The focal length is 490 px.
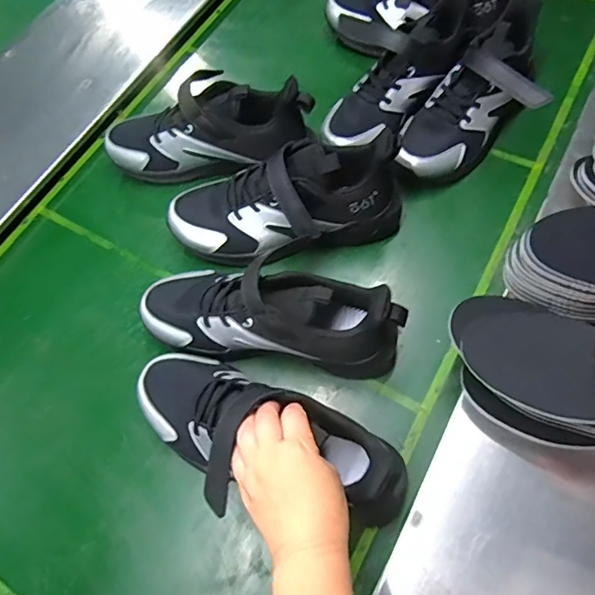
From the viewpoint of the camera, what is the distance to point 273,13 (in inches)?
29.29

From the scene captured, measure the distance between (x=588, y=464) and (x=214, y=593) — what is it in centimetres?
36.9

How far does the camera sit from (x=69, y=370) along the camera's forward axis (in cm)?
53.5

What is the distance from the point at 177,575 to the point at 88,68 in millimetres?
651

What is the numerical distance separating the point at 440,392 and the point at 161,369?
27.3 cm

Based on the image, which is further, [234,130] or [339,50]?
[339,50]

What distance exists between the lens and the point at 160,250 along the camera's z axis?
58.7 centimetres

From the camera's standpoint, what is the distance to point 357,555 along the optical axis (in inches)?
16.80

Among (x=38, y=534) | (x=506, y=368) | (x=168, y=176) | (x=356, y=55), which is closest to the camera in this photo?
(x=506, y=368)

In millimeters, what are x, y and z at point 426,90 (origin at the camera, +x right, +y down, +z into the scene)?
(155, -248, 585)

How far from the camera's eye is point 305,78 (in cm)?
68.1

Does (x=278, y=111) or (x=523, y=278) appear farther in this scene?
(x=278, y=111)

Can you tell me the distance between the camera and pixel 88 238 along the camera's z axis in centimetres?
60.3

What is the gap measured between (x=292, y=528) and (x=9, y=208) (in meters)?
0.543

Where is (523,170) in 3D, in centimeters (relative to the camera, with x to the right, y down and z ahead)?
(27.2, -15.4, 59.0)

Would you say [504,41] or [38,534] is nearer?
[38,534]

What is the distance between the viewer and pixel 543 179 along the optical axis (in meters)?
0.566

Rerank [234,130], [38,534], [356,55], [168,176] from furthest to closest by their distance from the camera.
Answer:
[356,55] → [168,176] → [234,130] → [38,534]

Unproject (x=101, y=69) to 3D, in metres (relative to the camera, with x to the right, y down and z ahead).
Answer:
(-0.276, -0.322, 0.689)

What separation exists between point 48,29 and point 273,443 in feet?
2.443

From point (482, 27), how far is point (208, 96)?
14.28 inches

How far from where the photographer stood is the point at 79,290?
1.898 feet

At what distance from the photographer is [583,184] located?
49.6cm
